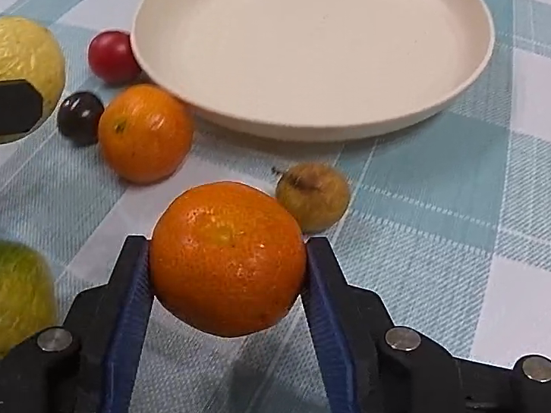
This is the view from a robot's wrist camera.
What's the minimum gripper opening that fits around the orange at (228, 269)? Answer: Roughly 3.8 cm.
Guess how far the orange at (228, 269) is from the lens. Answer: Approximately 9.9 cm.
